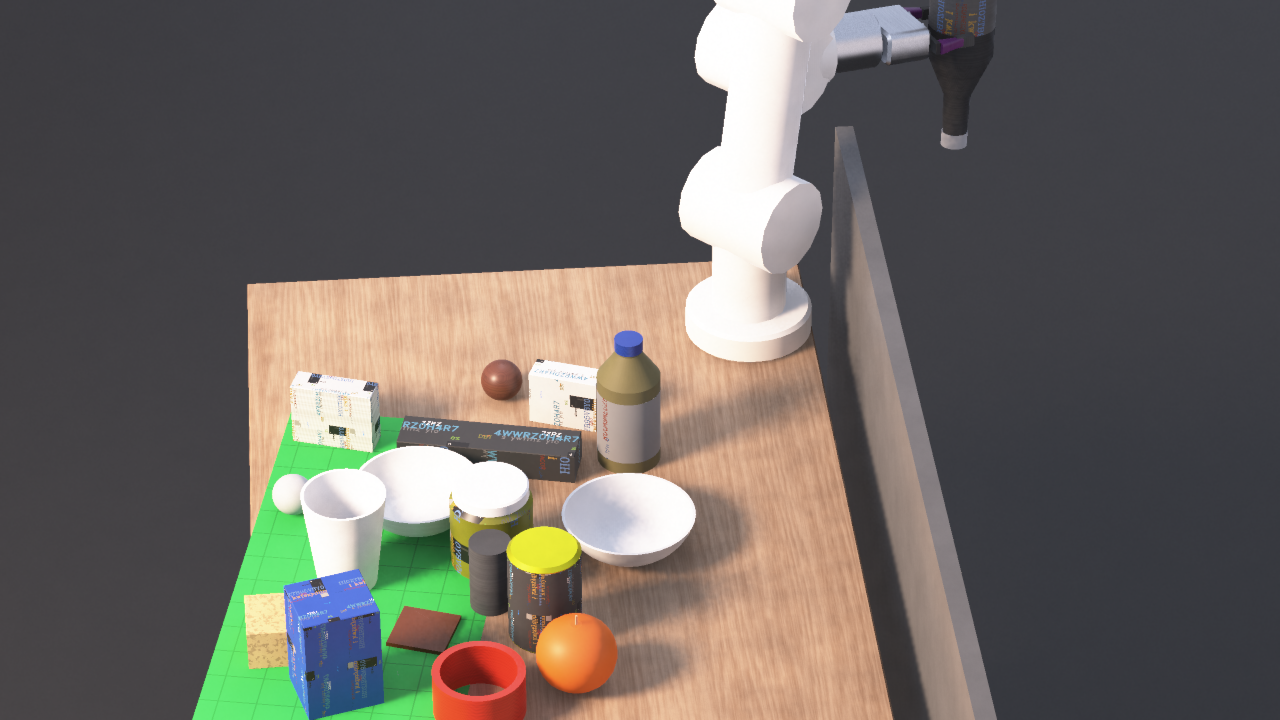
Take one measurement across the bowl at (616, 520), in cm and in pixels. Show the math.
Actual size ≈ 13.6 cm
Opposite edges: (562, 520), (694, 520)
Size in pixels = 694 - 562 = 132 px
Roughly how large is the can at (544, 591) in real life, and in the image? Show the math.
Actual size ≈ 10.0 cm
Opposite edges: (544, 527), (544, 628)
Size in pixels = 628 - 527 = 101 px
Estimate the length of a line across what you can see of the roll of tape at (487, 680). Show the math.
Actual size ≈ 9.0 cm
Opposite edges: (432, 680), (525, 680)
Size in pixels = 525 - 432 = 93 px
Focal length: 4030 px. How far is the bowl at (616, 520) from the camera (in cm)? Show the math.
Distance = focal length * actual size / size in pixels = 4030 * 13.6 / 132 = 415.2 cm
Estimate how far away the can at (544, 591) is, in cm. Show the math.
Distance = focal length * actual size / size in pixels = 4030 * 10.0 / 101 = 399.0 cm
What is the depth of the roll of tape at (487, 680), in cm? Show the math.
Distance = focal length * actual size / size in pixels = 4030 * 9.0 / 93 = 390.0 cm
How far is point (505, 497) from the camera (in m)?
4.060
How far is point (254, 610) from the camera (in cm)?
400.1
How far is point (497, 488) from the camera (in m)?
4.072
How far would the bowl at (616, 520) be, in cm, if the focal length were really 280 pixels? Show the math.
Distance = focal length * actual size / size in pixels = 280 * 13.6 / 132 = 28.8 cm
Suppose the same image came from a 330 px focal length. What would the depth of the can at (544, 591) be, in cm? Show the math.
Distance = focal length * actual size / size in pixels = 330 * 10.0 / 101 = 32.7 cm
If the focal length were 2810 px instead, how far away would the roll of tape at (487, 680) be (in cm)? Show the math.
Distance = focal length * actual size / size in pixels = 2810 * 9.0 / 93 = 271.9 cm
